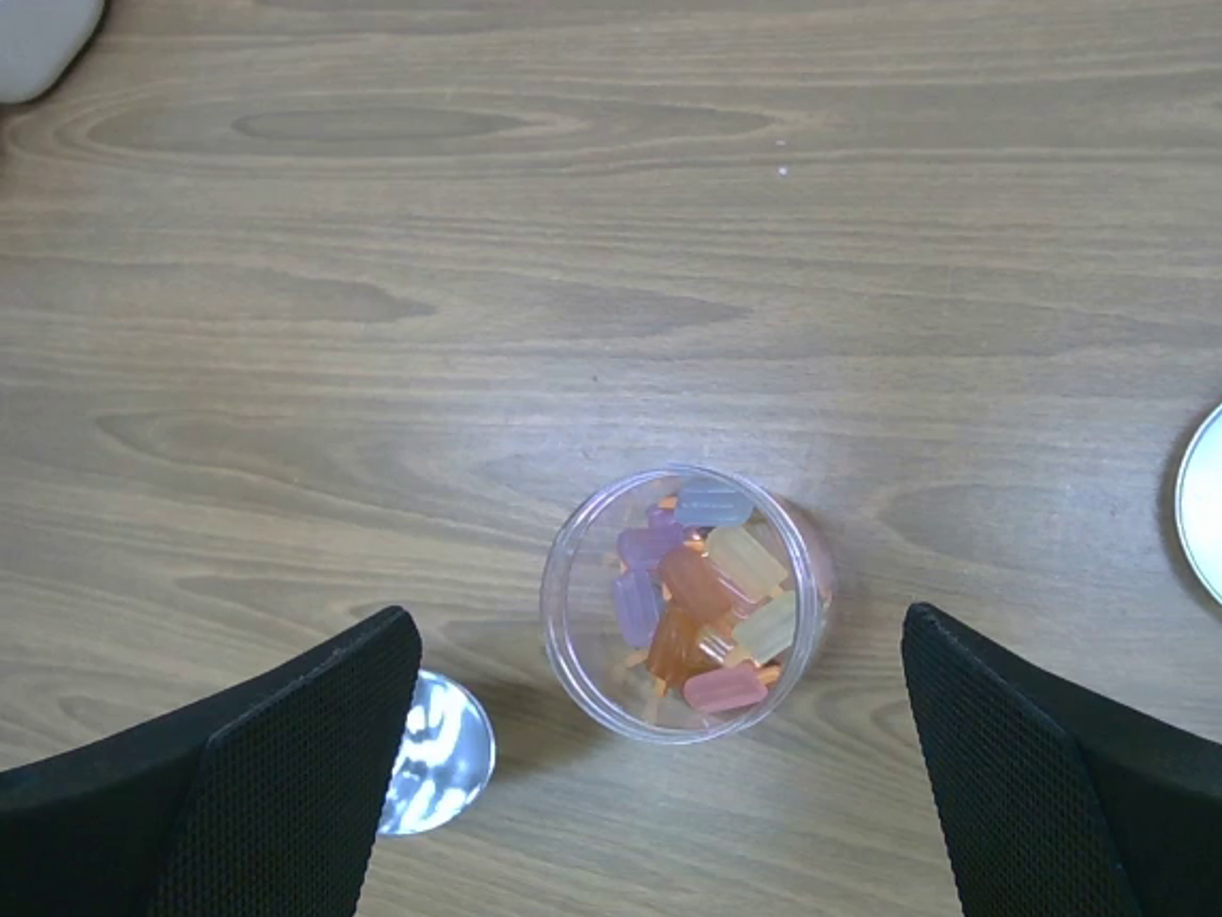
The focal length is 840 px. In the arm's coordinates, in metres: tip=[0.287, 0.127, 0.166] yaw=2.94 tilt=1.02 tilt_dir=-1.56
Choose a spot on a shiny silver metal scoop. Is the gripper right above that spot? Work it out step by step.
Shiny silver metal scoop: at (442, 766)
Going straight down, the gripper lands at: (793, 617)
Gap right in the image ≈ -0.102 m
Gap up in the image ≈ -0.044 m
Image right, in the arm's axes = (cos(yaw), sin(yaw)) = (cos(2.94), sin(2.94)) = (-0.980, 0.200)
Image up, in the arm's axes = (-sin(yaw), cos(yaw)) = (-0.200, -0.980)
Move = gap right × image right + gap up × image up = -0.102 × (-0.980, 0.200) + (-0.044) × (-0.200, -0.980) = (0.109, 0.023) m
Goal = tip + move = (0.287, 0.127) + (0.109, 0.023) = (0.396, 0.150) m
Length of the move = √(0.109² + 0.023²) = 0.111 m
Lined up (within 0.02 m)? 0.111 ≥ 0.02, so no
